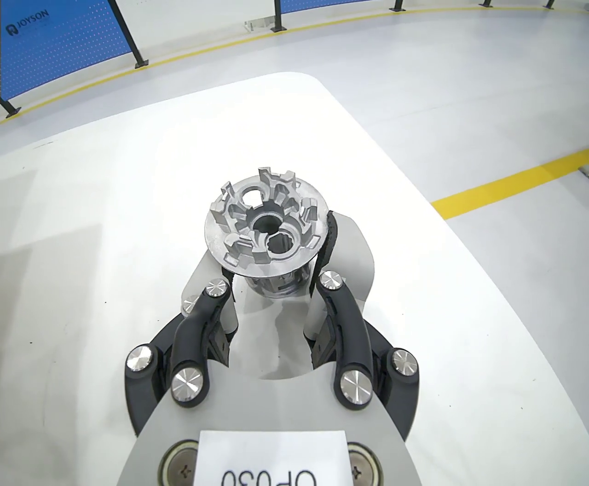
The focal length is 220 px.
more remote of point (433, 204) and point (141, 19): point (141, 19)
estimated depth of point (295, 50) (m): 1.8
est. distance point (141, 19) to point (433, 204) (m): 2.7
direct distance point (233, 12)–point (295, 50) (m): 0.8
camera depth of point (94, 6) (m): 1.6
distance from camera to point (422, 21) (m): 2.0
